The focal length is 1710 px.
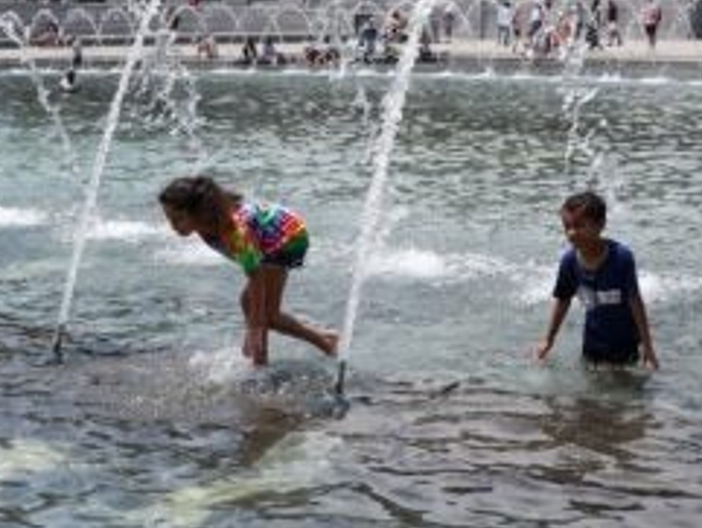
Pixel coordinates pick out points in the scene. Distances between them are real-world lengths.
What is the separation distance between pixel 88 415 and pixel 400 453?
5.92 ft

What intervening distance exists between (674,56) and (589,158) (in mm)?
21072

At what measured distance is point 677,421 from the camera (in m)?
9.36

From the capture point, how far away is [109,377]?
1021 centimetres

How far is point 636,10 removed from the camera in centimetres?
5316

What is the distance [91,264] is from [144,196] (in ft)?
15.2

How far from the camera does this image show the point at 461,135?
26.0 metres

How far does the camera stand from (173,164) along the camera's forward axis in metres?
22.7

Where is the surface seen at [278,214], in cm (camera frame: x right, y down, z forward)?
(-42, -29, 996)

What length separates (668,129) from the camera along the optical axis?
2616cm

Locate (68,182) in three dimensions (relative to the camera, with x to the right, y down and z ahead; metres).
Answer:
(-3.46, -1.02, 20.91)

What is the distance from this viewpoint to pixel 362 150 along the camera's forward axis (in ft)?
78.9

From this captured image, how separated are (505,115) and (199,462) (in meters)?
22.0

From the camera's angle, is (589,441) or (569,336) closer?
(589,441)

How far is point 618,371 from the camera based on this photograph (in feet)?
33.9

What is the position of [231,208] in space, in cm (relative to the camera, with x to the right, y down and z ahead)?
(-68, -31, 975)

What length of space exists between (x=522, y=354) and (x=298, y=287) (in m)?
3.03

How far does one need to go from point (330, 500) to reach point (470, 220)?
9471 millimetres

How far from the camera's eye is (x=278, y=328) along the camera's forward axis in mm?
10134
